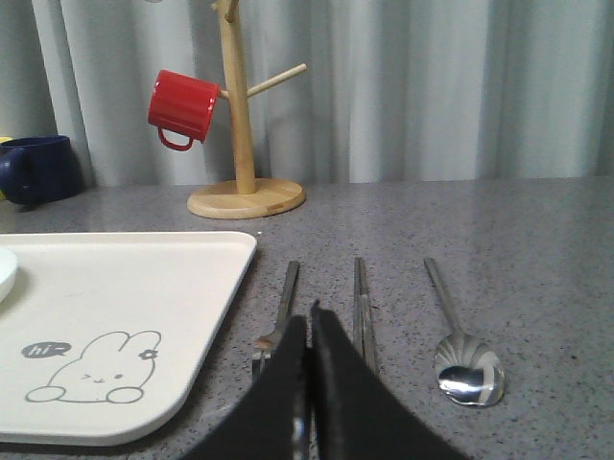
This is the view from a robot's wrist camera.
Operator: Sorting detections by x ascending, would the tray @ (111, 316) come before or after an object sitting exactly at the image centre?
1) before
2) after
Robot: 1) before
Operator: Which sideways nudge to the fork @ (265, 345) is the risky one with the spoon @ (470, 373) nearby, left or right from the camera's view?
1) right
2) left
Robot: 1) right
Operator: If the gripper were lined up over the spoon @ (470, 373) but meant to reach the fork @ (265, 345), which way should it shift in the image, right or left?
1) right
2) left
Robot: 2) left
